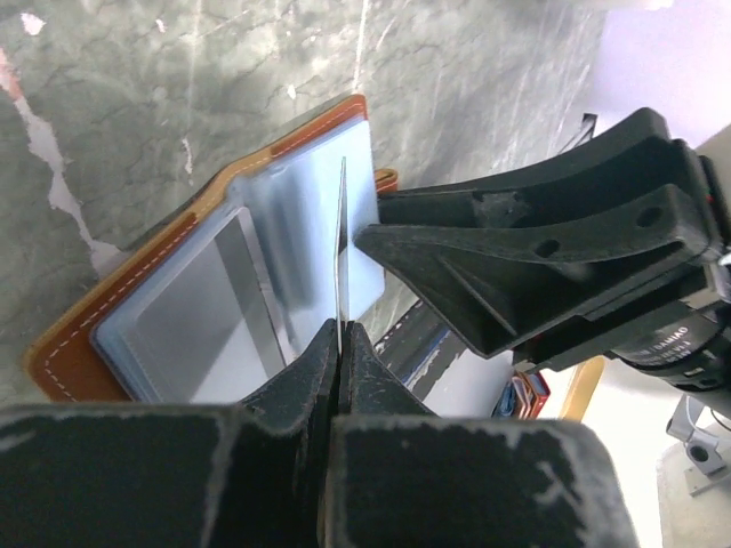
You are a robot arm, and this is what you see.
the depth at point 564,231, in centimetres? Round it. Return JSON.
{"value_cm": 16}

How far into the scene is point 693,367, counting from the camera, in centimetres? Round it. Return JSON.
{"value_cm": 18}

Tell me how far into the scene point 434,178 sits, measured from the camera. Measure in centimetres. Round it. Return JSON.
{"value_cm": 28}

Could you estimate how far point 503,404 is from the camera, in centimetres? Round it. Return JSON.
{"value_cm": 67}

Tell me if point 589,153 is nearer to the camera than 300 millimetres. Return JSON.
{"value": true}

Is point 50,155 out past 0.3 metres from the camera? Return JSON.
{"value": false}

